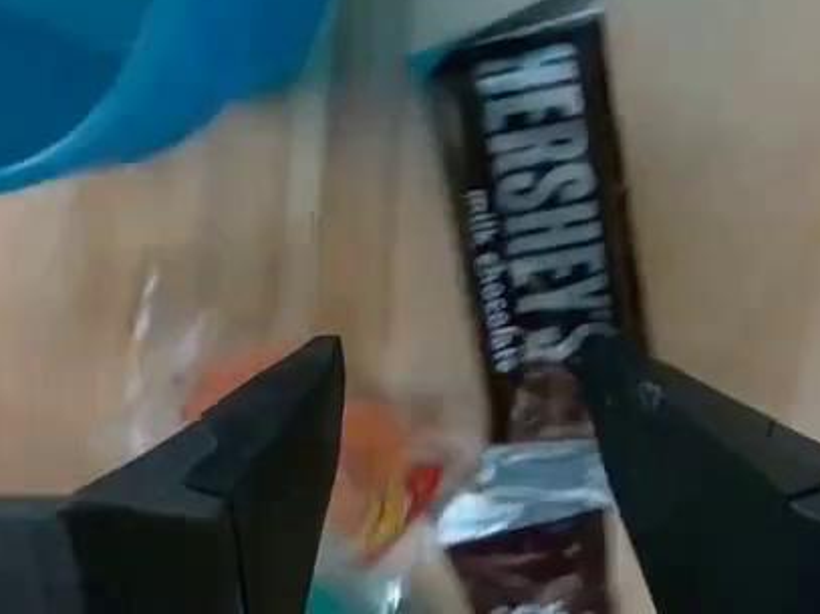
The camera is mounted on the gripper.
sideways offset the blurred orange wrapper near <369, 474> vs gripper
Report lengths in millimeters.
left 18 mm
